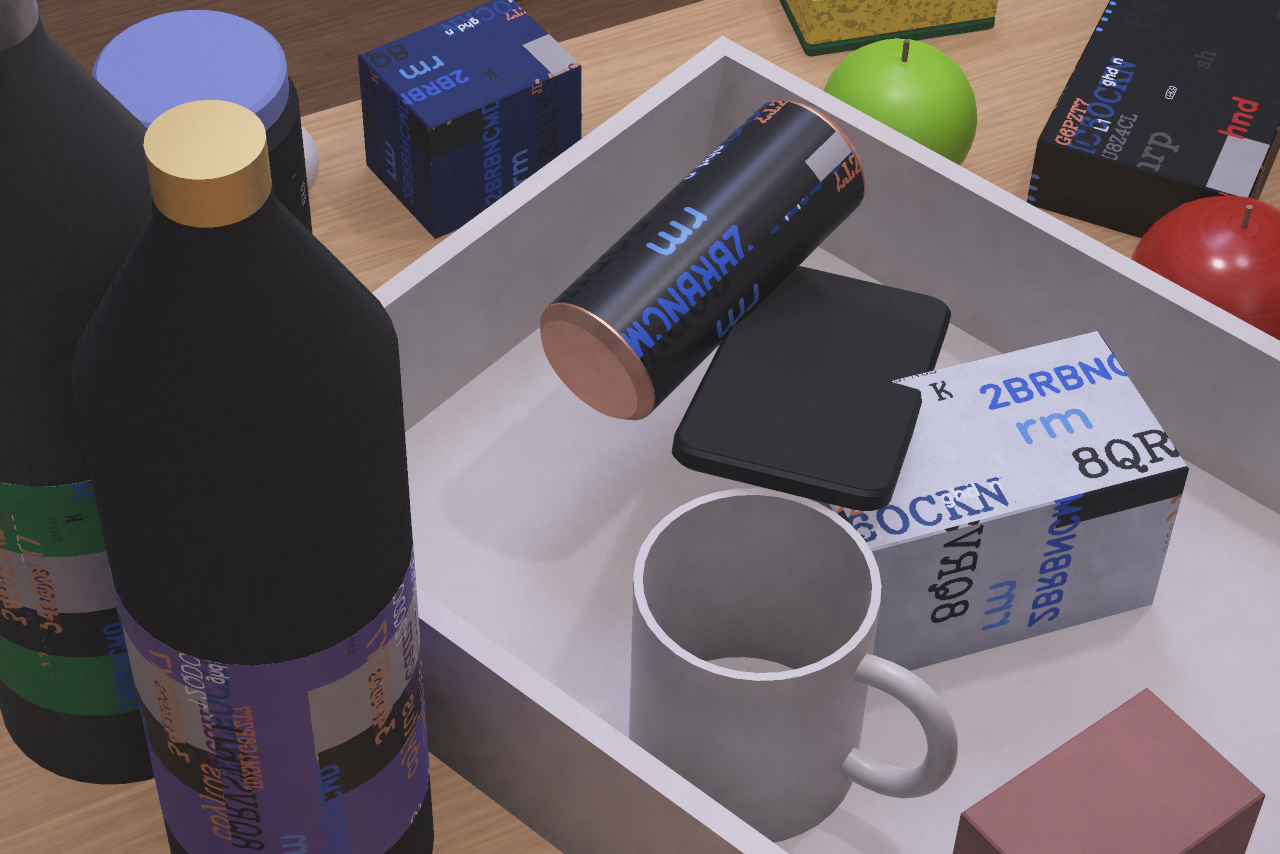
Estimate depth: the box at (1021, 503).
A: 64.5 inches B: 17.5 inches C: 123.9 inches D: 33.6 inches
D
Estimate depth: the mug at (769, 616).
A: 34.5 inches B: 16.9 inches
A
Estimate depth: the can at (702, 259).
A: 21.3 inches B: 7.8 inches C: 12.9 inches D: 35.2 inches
D
